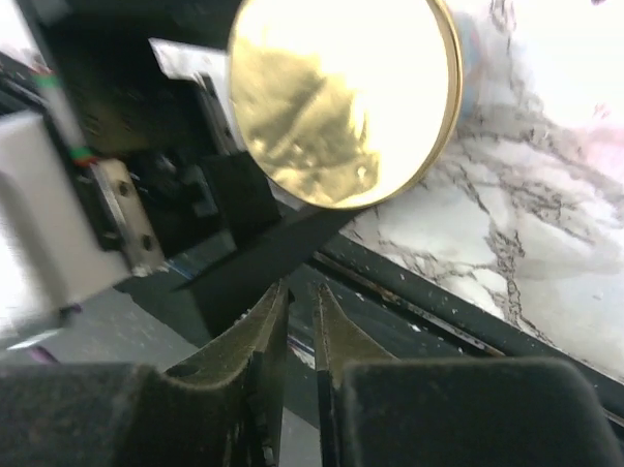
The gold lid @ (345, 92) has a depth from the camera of 13.0 cm.
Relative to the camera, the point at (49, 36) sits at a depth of 12.0 cm.
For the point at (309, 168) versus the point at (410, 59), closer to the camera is the point at (410, 59).
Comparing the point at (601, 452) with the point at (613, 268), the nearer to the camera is the point at (601, 452).
